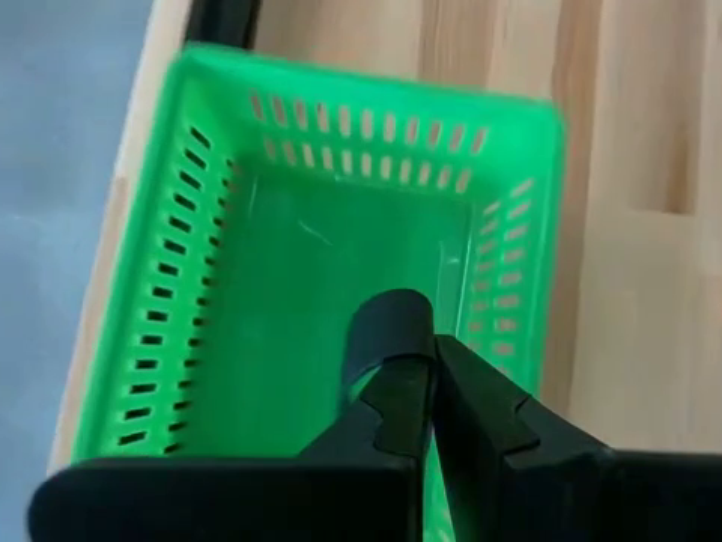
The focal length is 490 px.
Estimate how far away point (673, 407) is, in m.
0.17
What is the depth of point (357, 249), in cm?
17.9
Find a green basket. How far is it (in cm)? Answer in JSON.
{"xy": [342, 187], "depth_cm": 18.1}
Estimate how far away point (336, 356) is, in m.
0.17
